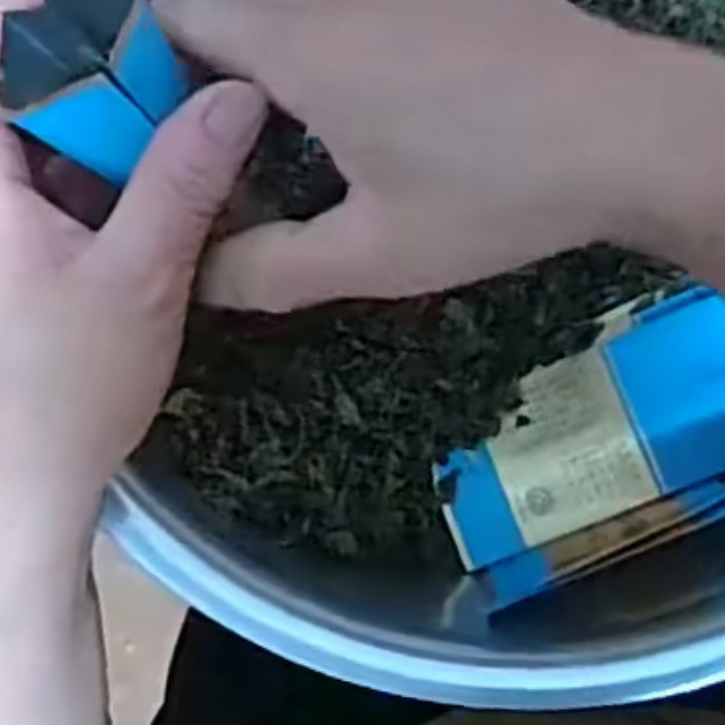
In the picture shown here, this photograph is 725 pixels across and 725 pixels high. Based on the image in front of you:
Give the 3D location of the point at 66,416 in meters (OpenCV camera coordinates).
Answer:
(-0.072, 0.013, 0.288)

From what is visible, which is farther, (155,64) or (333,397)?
(333,397)

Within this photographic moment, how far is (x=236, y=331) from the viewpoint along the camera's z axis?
0.371 meters

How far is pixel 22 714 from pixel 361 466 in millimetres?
121

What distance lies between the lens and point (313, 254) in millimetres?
292

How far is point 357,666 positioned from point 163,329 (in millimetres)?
125

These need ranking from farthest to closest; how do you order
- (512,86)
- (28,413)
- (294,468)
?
(294,468), (28,413), (512,86)

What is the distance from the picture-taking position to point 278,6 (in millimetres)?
283

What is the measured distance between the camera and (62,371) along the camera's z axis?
28.5cm

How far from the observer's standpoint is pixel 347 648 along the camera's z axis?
0.351m

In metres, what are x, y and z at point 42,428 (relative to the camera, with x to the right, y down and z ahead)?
(-0.077, 0.016, 0.288)

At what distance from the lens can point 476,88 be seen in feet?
0.857

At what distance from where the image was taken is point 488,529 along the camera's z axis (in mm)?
378

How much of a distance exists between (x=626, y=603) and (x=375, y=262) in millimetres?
148

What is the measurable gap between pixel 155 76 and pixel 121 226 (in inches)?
1.58

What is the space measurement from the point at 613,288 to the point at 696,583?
0.103 metres

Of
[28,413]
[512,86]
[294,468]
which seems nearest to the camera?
[512,86]

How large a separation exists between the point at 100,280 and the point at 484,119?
10.1 centimetres

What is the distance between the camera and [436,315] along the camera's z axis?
37.6 cm

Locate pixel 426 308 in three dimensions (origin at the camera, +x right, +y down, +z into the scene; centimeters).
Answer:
(2.2, -1.9, 37.8)

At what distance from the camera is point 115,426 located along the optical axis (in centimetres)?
29.4

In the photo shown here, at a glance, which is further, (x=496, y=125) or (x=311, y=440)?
(x=311, y=440)

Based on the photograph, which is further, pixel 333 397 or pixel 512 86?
pixel 333 397
